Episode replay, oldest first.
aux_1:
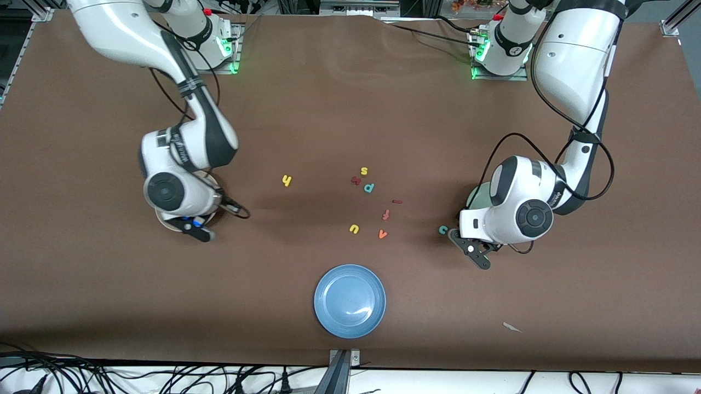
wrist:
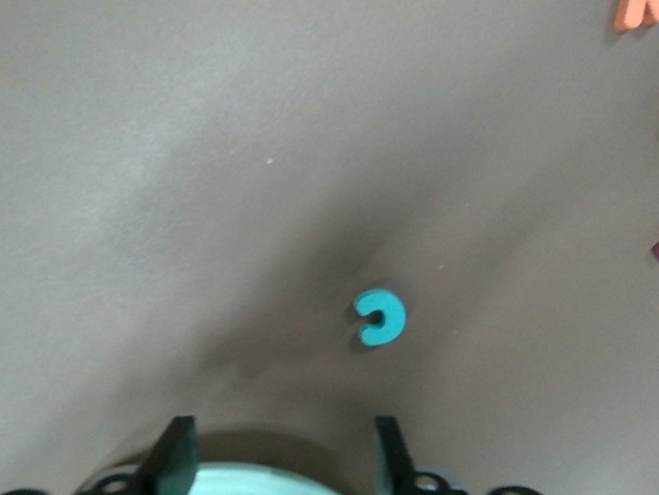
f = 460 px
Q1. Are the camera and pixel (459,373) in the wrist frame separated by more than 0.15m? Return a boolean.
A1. True

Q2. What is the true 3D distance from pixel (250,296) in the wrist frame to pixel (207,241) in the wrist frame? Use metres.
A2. 0.030m

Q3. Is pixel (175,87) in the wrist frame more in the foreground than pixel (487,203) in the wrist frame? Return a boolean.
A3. True

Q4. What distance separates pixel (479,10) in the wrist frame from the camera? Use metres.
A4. 0.204m

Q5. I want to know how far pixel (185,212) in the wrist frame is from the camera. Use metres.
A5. 0.193m

